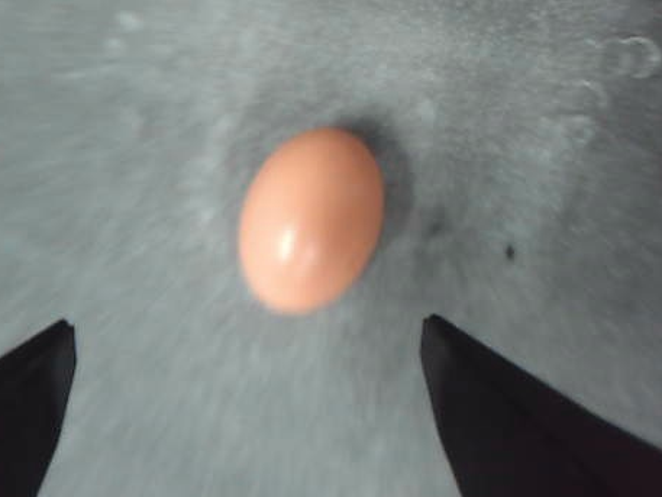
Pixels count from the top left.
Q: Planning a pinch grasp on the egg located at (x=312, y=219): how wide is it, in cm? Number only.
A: 4
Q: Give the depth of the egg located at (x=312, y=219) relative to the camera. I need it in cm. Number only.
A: 19
